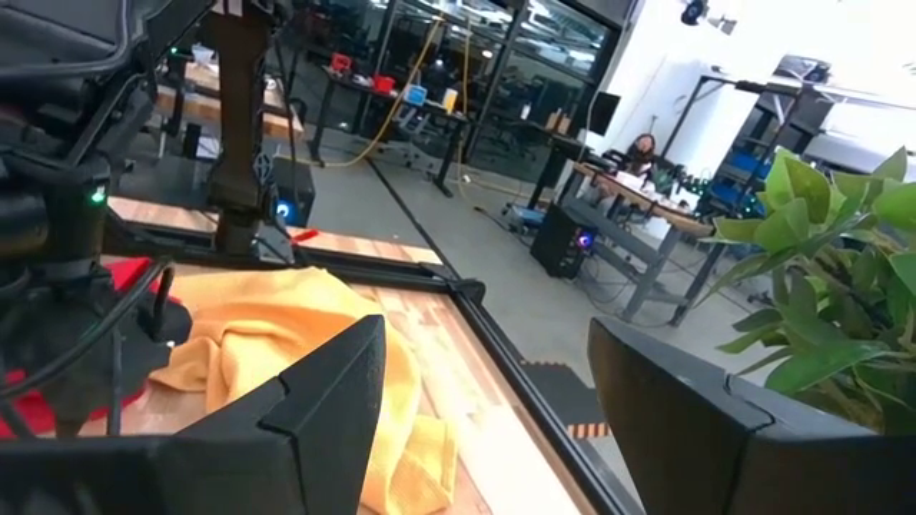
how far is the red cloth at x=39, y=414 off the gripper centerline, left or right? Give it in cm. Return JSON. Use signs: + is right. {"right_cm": -31.5}
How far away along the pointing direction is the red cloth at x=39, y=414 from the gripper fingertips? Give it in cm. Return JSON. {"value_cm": 17.9}
